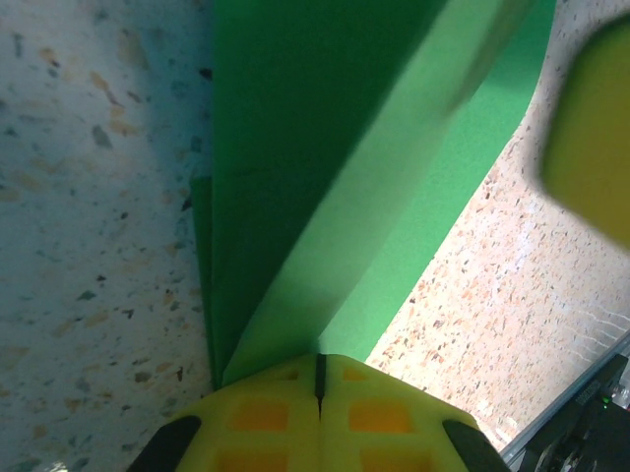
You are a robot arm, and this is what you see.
Move the end effector until it points at the green sheet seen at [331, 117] — how far in each direction, sideways and vertical (millimetres)? A rough figure will do. Tell me briefly.
Answer:
Shift it 2 millimeters to the right and 61 millimeters up.
What's the distance from my viewpoint to the green sheet (millimetres)? A rough figure will do. Tell me briefly.
Answer:
Estimated at 67 millimeters.
